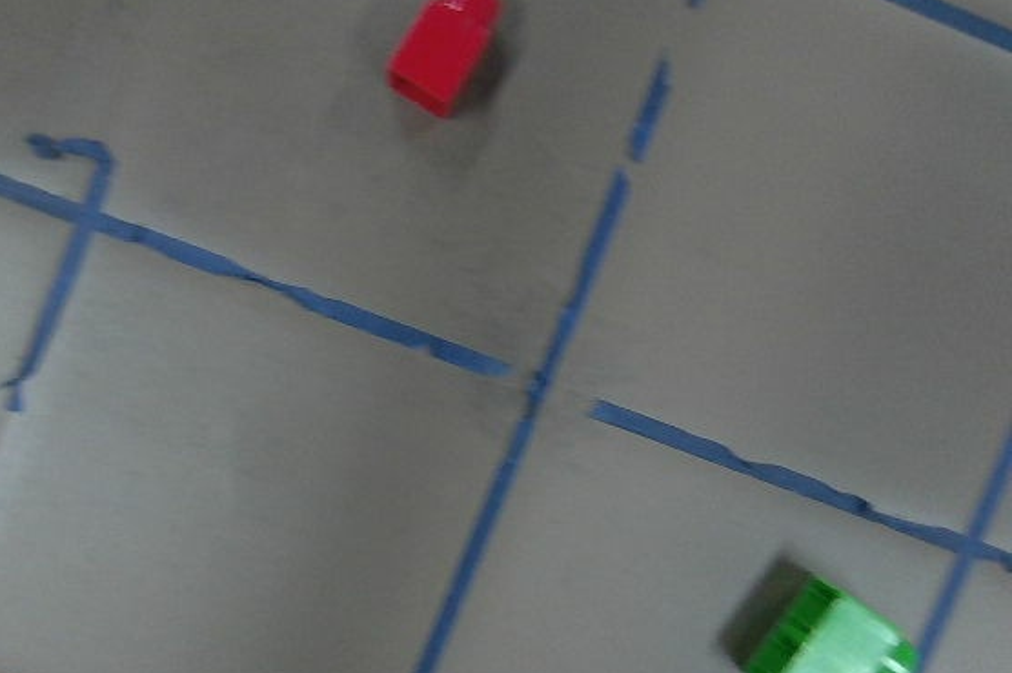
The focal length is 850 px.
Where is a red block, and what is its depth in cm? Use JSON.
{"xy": [439, 53], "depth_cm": 37.6}
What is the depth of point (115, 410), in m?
0.417
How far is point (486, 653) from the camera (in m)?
0.432
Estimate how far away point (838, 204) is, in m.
0.418
